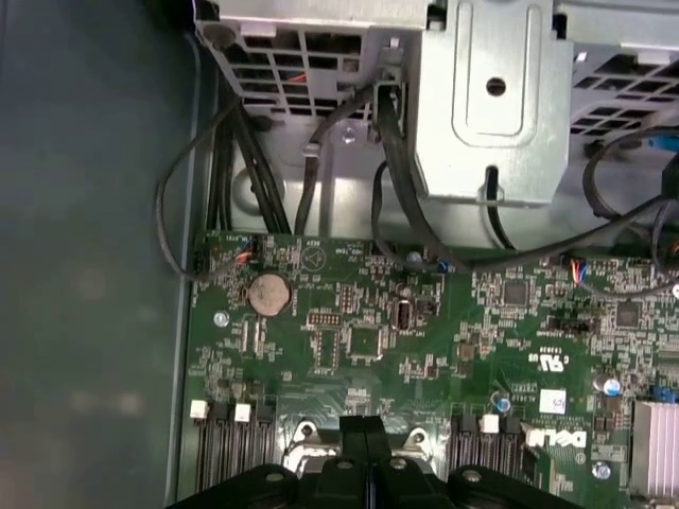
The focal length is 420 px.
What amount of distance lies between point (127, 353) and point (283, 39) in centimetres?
12.8

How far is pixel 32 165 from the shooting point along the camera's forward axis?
10.0cm

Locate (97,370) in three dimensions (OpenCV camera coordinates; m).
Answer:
(-0.079, 0.037, 0.137)

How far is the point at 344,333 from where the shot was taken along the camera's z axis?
211mm

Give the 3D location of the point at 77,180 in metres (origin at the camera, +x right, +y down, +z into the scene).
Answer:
(-0.074, -0.022, 0.119)

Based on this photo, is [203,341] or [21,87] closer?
[21,87]

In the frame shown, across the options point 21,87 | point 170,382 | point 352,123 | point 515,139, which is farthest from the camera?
point 352,123

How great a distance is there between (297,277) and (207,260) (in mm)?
46

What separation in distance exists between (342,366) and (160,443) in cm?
9.1

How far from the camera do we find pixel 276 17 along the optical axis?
0.133 m

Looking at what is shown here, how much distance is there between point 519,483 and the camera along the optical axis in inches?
3.86

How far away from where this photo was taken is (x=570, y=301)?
0.211m

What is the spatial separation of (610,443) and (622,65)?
17.7 cm

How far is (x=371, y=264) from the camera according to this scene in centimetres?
21.1

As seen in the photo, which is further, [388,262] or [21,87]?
[388,262]

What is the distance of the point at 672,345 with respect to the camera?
21.0cm

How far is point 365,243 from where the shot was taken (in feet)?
0.694

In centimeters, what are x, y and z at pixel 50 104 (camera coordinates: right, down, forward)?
(-7.1, -3.8, 10.4)

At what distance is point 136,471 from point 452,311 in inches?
6.20

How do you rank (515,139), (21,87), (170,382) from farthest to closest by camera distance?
(170,382) > (515,139) > (21,87)

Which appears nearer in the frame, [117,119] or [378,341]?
[117,119]

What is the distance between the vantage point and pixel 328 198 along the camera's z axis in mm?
226

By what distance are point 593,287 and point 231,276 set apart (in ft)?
0.599
